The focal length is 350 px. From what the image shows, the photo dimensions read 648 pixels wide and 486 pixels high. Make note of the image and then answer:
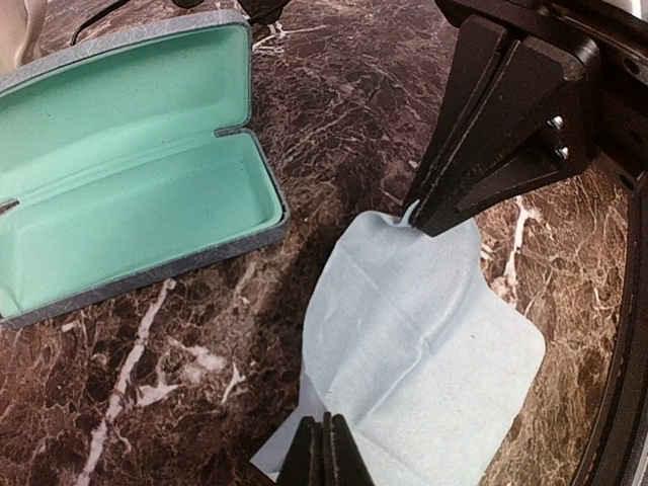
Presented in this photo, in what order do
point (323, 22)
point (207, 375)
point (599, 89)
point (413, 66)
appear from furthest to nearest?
point (323, 22) > point (413, 66) > point (207, 375) > point (599, 89)

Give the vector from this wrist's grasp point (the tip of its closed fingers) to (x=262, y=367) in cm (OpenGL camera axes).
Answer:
(-2.5, 0.2, -4.8)

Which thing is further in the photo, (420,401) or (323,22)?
(323,22)

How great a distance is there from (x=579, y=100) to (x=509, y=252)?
0.387ft

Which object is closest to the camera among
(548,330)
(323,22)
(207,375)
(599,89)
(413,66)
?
(599,89)

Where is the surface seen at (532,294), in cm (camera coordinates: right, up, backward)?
(12.1, -2.8, -16.8)

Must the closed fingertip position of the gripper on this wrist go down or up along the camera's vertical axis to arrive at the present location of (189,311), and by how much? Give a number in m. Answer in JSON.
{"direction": "up", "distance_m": 0.024}

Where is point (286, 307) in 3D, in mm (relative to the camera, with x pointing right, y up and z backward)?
(-13, -28, -154)

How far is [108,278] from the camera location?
133 mm

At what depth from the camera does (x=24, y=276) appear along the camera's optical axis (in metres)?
0.140

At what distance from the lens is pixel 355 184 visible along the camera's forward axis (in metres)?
0.188

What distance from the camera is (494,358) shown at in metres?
0.149

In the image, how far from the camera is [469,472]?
123 mm

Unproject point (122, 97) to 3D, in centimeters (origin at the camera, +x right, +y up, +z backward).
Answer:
(-9.5, 7.2, -14.3)

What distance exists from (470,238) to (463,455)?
104 mm

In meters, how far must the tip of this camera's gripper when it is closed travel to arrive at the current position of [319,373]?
0.045

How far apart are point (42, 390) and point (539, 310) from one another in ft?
0.854

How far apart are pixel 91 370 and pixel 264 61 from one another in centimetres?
23.1

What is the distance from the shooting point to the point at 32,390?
0.119m

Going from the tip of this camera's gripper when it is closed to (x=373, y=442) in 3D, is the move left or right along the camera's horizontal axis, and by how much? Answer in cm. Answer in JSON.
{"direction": "right", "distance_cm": 2.2}

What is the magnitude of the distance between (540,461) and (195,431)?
166 millimetres

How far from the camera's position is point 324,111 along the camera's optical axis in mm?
213

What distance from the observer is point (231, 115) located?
17.5cm

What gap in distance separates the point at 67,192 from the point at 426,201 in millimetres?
178

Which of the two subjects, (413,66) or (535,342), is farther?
(413,66)

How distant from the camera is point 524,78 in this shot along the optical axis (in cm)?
8.1
